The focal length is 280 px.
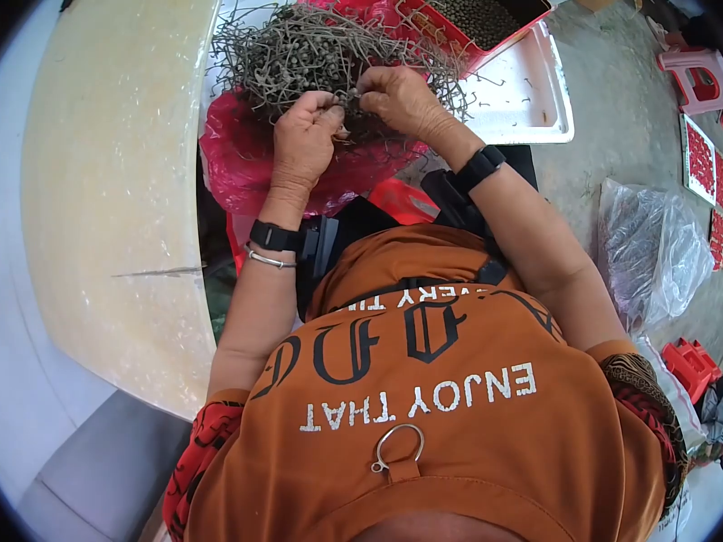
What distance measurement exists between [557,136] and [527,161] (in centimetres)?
9.0

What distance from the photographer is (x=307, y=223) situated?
300 millimetres

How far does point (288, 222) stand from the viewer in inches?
10.82

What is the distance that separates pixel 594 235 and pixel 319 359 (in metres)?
1.18

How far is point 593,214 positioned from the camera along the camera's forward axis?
808 millimetres

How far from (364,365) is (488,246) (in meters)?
0.21

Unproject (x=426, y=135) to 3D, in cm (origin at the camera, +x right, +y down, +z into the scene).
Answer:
(6.4, -13.4, 24.7)

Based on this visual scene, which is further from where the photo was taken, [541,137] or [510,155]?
[510,155]

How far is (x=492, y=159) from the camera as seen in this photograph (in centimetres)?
22.9

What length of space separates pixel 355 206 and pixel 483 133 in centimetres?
23.3

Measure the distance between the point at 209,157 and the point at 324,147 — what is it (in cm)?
20.4

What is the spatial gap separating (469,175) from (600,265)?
1043 mm

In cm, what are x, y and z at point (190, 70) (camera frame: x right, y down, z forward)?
(-16.8, -19.5, 17.8)

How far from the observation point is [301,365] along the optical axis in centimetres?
18.1

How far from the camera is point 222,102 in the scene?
326 mm

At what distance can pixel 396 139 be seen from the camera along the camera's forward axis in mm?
334

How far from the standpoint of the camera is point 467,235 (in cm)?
30.8

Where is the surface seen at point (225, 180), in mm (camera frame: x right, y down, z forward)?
(-200, -133, 359)

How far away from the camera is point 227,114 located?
0.33 m
